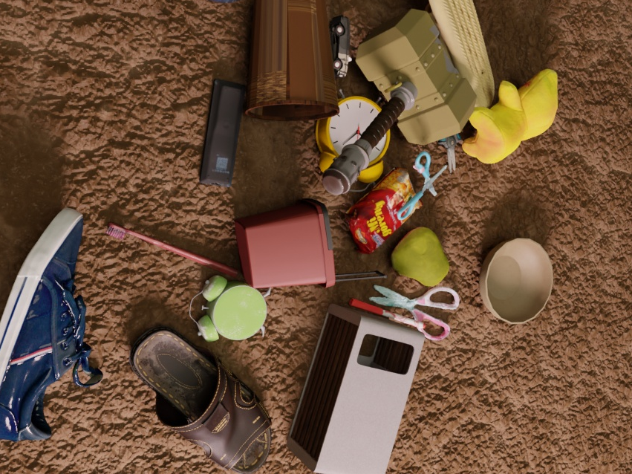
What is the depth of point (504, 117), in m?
1.110
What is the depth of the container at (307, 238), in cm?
97.7
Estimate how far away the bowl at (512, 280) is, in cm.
121.5
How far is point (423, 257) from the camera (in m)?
1.099
